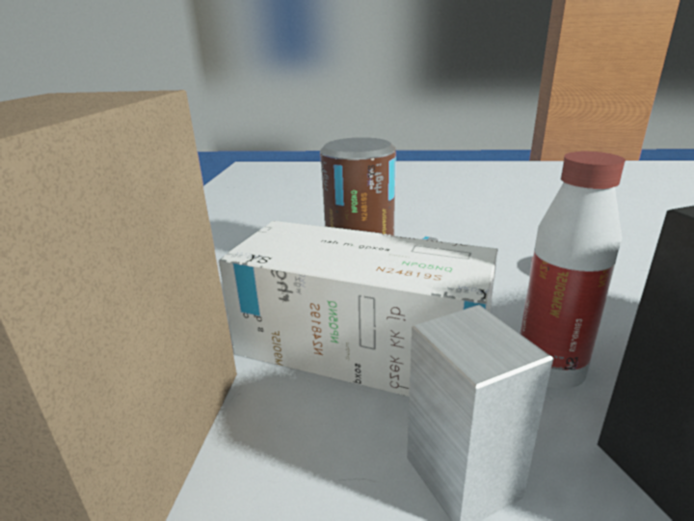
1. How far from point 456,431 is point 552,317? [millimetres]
118 millimeters
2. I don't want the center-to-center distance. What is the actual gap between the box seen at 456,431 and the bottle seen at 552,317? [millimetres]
69 millimeters
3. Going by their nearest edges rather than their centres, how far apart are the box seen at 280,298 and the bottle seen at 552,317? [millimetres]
21 millimeters
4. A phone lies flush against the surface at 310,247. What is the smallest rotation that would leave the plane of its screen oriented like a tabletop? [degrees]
0°
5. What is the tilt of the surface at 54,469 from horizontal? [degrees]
90°
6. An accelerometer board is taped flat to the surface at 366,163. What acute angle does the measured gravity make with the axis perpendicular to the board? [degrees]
89°
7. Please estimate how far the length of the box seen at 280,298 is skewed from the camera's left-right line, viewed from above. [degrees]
21°
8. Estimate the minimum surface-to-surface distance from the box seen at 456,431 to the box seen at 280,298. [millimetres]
18 millimeters
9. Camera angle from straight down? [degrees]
63°
